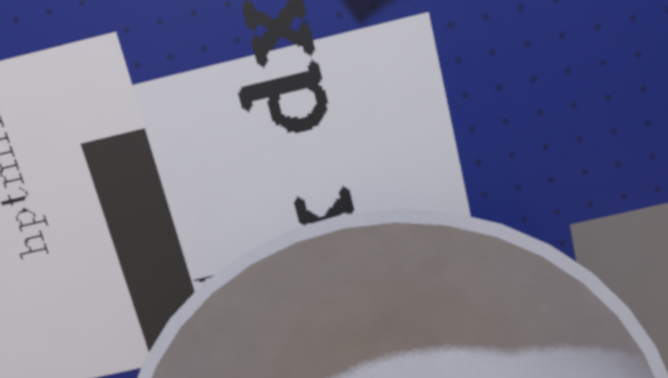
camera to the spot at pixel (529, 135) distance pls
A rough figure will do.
188 millimeters.
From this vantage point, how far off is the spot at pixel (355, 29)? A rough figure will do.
186 millimeters.
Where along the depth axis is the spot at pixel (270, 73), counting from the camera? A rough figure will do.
189 millimeters.
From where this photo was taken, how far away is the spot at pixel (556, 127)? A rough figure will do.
187 millimeters.
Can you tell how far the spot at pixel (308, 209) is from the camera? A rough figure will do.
195 millimeters.
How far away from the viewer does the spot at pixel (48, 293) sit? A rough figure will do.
204 millimeters.
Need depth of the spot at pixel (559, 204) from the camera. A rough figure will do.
191 millimeters.
